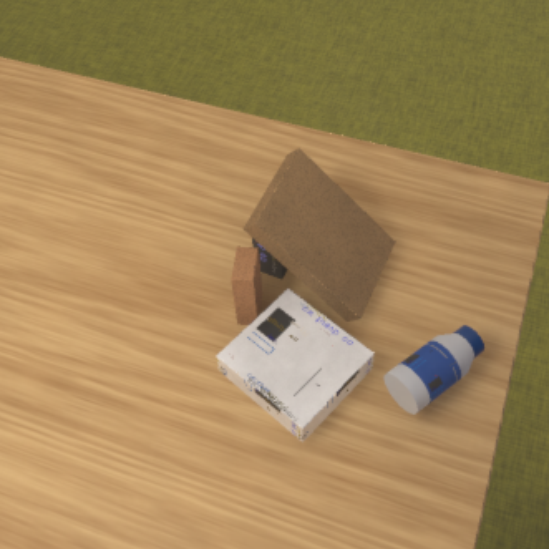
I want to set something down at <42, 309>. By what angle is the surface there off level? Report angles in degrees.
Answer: 0
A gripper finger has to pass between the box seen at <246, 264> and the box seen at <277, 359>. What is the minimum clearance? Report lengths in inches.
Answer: 0.2
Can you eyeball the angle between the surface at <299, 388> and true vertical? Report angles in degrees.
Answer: 90
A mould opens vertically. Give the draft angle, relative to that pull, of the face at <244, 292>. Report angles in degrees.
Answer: 0
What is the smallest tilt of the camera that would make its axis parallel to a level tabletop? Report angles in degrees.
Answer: 56
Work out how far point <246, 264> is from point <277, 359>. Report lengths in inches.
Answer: 3.6
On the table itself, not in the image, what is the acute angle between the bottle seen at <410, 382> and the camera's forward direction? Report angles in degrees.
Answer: 55
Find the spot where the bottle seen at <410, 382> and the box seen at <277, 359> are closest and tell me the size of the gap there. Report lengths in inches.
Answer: 0.7
